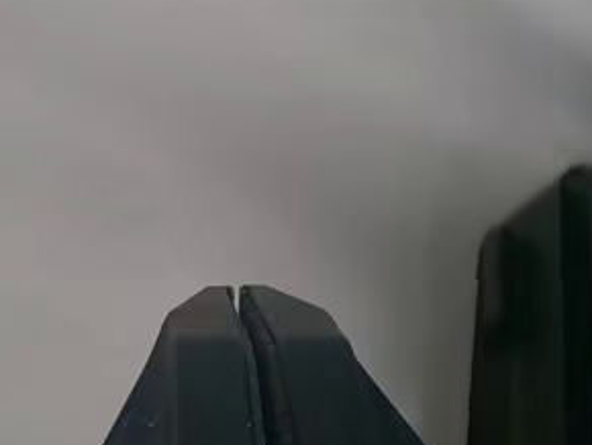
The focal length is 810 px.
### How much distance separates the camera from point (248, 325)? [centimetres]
Close to 7.7 cm.

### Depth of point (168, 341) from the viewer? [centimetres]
It's roughly 7.4 cm from the lens.

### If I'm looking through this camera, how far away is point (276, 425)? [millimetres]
It's about 65 mm away.

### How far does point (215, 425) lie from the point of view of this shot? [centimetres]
It's about 6.4 cm away.

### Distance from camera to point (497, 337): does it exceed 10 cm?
Yes

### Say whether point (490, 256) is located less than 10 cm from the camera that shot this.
No

